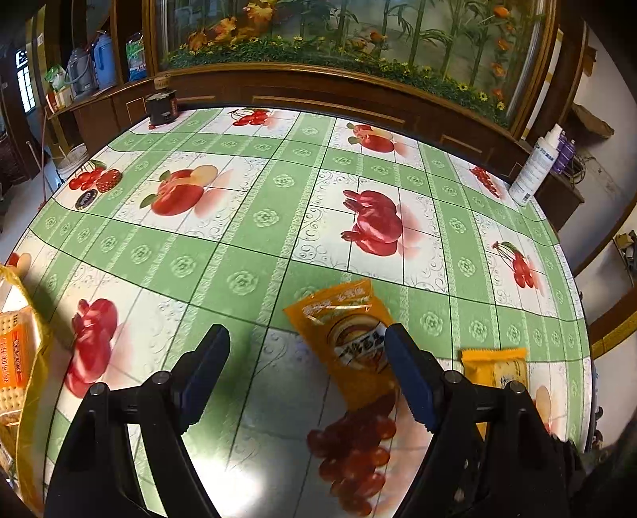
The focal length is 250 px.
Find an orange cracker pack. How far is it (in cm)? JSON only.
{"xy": [343, 320], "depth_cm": 14.4}
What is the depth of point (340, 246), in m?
0.204
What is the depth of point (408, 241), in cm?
21.6
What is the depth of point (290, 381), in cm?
13.7
